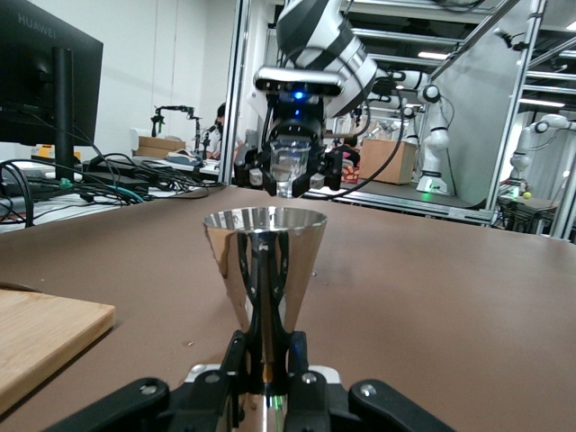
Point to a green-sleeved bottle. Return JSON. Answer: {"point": null}
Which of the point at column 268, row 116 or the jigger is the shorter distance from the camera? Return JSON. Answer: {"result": "jigger"}
